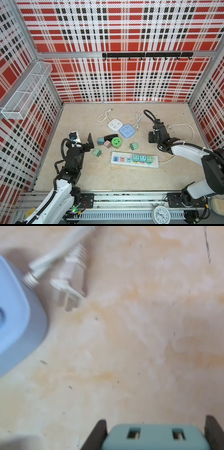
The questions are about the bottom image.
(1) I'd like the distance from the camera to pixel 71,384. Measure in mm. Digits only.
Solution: 195
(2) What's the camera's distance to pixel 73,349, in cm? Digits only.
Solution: 20.1
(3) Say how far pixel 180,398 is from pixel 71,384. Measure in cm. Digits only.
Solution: 9.1
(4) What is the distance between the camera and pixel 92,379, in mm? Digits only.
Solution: 191
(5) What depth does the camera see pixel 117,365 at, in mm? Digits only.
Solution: 187
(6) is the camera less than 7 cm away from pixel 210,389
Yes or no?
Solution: no
